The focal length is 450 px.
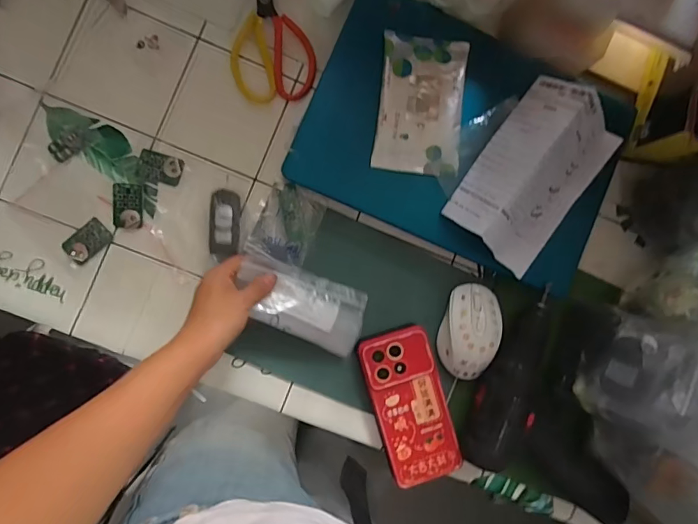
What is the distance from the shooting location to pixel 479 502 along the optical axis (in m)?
1.206

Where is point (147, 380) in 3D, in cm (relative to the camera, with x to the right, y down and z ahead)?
(-14.6, 8.6, 32.3)

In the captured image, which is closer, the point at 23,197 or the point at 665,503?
the point at 665,503

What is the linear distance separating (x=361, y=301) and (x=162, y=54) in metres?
0.337

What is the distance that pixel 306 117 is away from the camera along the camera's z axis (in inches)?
18.62

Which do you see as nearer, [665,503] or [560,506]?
[665,503]

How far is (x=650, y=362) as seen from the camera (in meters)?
0.408

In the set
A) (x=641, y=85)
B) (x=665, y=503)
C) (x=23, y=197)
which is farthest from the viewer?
(x=641, y=85)

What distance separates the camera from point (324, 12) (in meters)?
0.473

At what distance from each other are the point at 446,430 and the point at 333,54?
417mm

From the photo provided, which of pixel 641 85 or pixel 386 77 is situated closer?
pixel 386 77

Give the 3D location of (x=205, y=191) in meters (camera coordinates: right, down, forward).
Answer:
(-0.153, -0.075, 0.475)

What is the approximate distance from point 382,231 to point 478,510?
1048 millimetres

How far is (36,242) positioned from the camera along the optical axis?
456mm

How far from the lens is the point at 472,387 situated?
1.601 ft

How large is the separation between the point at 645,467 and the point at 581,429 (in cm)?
6.7

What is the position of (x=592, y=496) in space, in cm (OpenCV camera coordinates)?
(26.6, 25.5, 48.6)

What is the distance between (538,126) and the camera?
1.488ft

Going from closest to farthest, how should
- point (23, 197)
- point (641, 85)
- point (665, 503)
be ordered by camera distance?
point (665, 503) → point (23, 197) → point (641, 85)

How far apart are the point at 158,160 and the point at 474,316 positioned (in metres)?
0.372

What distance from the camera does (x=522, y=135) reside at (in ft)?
1.506

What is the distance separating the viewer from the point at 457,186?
47.4cm

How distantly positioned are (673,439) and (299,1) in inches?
22.40
